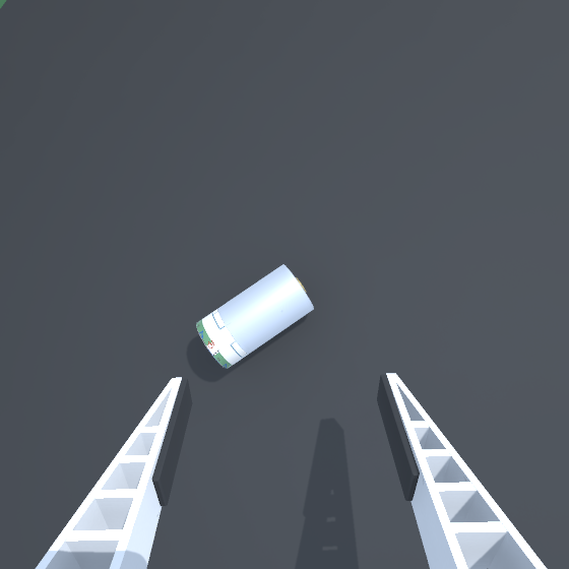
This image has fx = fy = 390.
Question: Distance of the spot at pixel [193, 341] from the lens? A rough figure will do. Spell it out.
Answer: twenty centimetres

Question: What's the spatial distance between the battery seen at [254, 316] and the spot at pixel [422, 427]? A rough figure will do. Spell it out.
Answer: eight centimetres

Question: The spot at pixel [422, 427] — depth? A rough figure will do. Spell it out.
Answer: eleven centimetres

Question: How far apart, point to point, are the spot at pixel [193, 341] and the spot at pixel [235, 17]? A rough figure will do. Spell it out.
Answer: twenty-four centimetres

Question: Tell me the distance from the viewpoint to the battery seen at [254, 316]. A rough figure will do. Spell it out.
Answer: seventeen centimetres

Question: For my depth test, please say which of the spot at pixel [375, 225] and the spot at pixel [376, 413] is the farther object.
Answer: the spot at pixel [375, 225]

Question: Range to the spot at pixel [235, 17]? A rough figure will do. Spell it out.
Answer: twenty-eight centimetres

